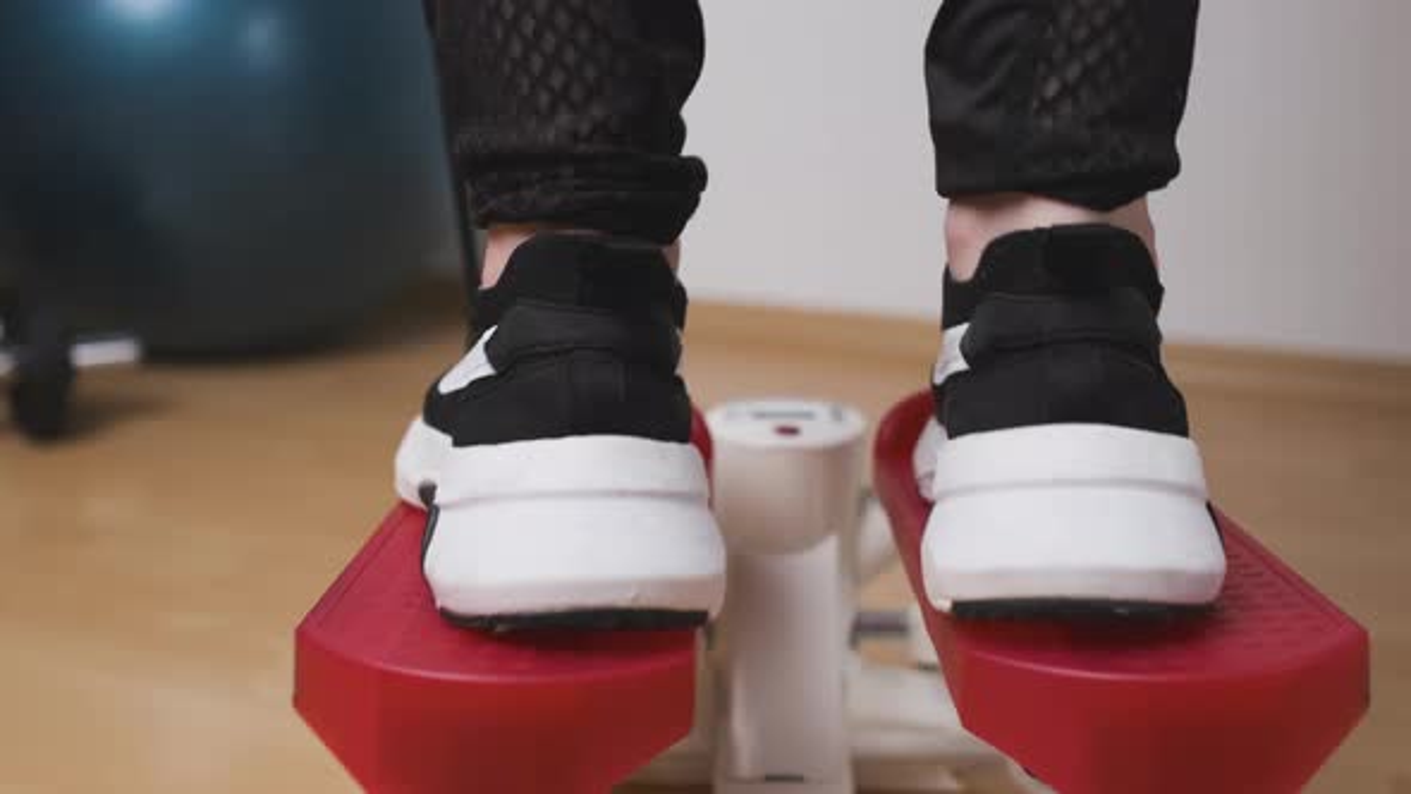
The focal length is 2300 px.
- what is distance of point 1137,27 to the camera
- 27.0 inches.
- depth of the black sneaker upper @ 575,347
- 27.0 inches.
- From this vantage point, how far off is the white sneaker sole @ 565,527?
- 25.6 inches.
- So how far away from us is the sneaker @ 570,450 in this picture?
- 26.3 inches.
- Quick one: depth of point 1046,381?
- 26.5 inches.
